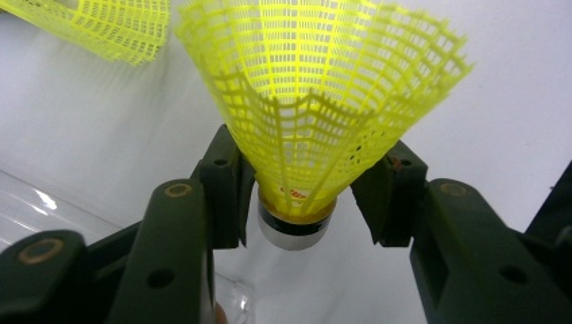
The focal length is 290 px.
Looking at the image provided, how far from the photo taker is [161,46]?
12.8 cm

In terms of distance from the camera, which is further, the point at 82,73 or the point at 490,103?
the point at 490,103

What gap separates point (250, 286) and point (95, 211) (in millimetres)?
84

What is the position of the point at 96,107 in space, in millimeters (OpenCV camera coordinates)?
(-86, -25, 131)

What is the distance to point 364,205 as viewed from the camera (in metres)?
0.099

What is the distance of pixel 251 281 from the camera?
0.151 meters

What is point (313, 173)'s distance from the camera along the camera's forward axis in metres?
0.071

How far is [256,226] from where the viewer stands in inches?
5.81

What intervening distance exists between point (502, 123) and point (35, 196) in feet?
0.771

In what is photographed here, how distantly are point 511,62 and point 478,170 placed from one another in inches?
2.31

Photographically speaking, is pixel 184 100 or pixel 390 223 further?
pixel 184 100

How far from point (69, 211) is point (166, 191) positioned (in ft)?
0.305

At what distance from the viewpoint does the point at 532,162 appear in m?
0.161

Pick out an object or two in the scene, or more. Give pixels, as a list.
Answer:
- yellow plastic shuttlecock [317, 101]

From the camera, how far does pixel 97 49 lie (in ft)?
0.323

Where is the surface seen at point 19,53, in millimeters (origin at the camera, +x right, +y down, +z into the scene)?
(-115, -47, 125)

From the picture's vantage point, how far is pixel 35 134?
130 millimetres
